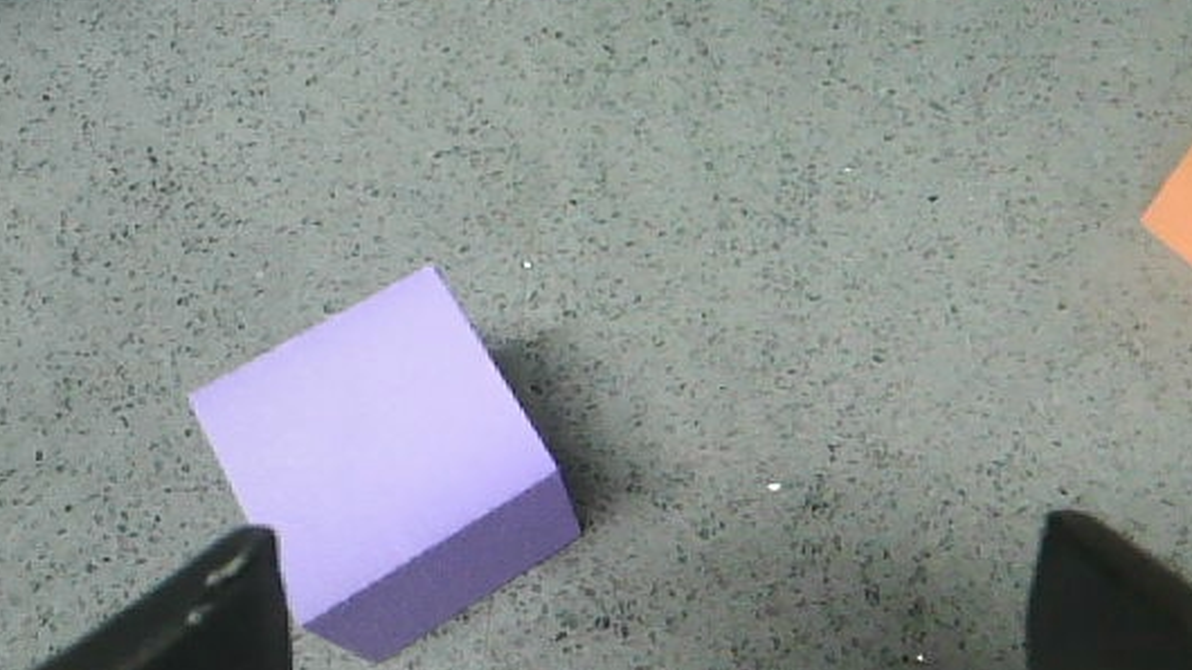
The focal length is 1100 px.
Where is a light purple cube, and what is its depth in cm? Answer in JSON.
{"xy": [374, 439], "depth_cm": 24.2}
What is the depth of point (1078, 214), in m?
0.330
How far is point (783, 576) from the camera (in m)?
0.287
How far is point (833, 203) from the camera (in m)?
0.333
